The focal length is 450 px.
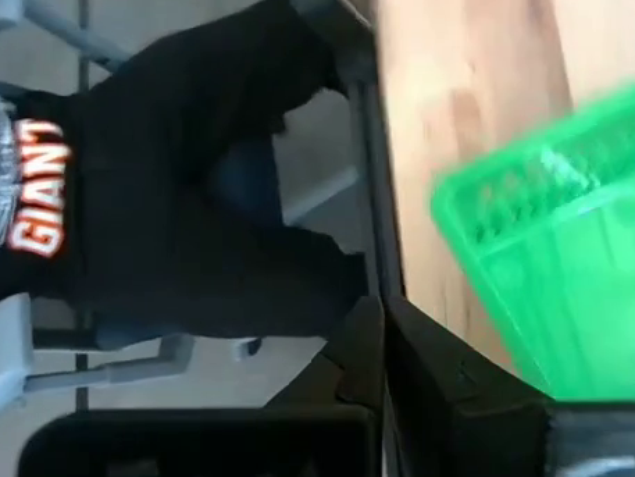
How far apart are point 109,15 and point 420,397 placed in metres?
1.959

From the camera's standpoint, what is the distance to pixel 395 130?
9.90 inches

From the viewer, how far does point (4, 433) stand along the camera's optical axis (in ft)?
4.893

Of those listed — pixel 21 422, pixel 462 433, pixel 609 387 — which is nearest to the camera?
pixel 462 433

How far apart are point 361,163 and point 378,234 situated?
1.65 inches

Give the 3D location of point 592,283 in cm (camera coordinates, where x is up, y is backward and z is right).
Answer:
(-2.0, -19.7, 12.5)

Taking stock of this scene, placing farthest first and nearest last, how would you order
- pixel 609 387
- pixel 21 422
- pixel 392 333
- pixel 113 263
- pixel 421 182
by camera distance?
pixel 21 422, pixel 113 263, pixel 421 182, pixel 609 387, pixel 392 333

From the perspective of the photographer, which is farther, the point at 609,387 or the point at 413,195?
the point at 413,195

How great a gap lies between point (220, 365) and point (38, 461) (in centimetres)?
113.5

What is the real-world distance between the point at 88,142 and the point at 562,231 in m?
0.571

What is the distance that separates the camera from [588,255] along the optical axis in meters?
0.198

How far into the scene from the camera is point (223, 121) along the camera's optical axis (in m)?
0.599

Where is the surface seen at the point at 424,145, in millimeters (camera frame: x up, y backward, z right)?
(51, -242, 58)

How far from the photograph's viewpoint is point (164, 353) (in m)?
0.840

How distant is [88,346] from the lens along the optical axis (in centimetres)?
75.7

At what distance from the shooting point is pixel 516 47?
0.729 ft

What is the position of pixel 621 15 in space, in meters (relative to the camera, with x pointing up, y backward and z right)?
(0.104, -0.200, 0.142)

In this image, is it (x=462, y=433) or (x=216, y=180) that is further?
(x=216, y=180)

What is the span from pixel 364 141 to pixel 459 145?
0.176 ft

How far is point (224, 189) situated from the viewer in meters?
0.628

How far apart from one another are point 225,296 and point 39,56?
5.441 ft

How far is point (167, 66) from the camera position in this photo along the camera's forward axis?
1.941ft

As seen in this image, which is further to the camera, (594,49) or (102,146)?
(102,146)
